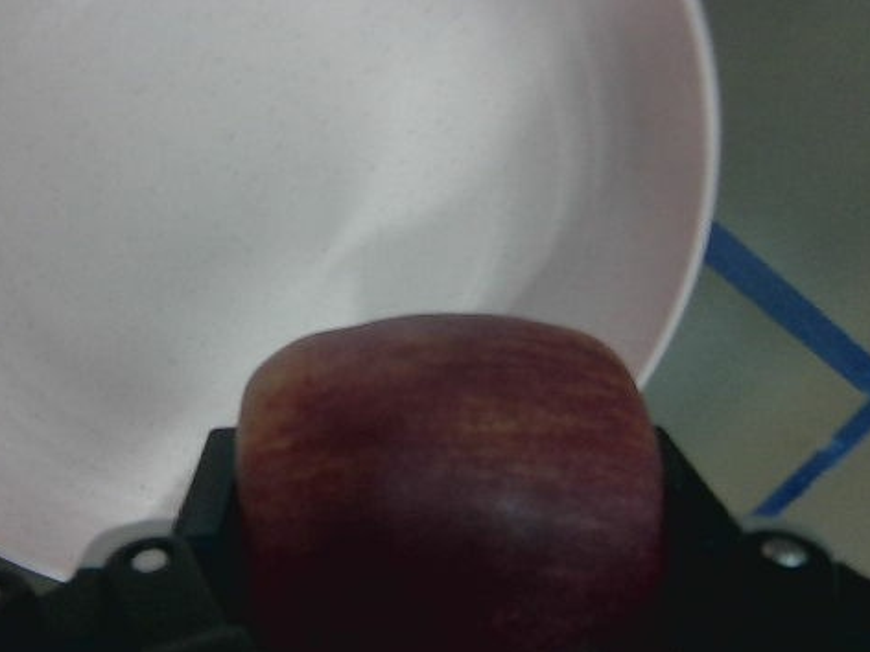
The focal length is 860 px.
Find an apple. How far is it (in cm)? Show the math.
Location: (452, 474)
Endpoints: (243, 513), (661, 506)
Apparent size = sqrt((661 - 243)^2 + (513 - 506)^2) = 418 px
True size ≈ 6.0 cm
Distance from the camera = focal length * true size / apparent size = 860 * 6.0 / 418 = 12.3 cm
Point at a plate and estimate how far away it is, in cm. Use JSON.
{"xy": [148, 102], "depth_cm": 18.9}
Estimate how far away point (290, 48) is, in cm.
18.9
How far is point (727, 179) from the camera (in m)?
0.221
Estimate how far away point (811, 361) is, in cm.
24.8
